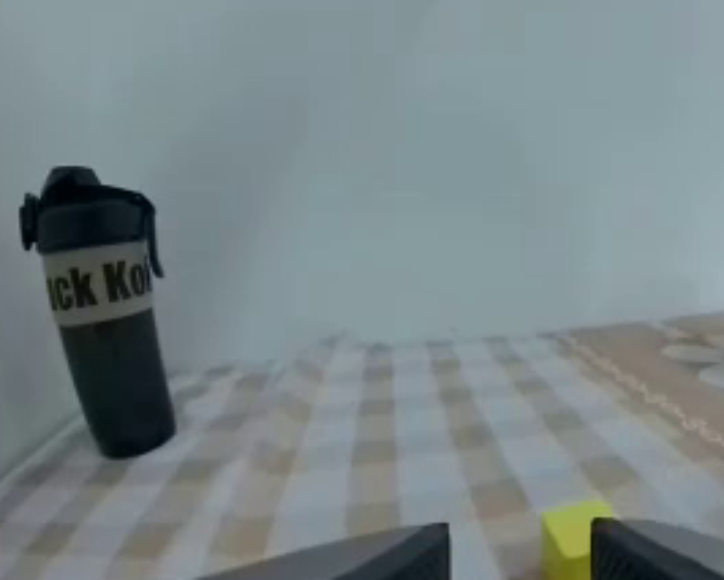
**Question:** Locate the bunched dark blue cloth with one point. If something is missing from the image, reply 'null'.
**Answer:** null

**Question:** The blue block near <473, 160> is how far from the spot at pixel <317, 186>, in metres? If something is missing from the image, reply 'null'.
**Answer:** null

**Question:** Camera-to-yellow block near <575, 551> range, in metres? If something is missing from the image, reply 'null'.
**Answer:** 0.122 meters

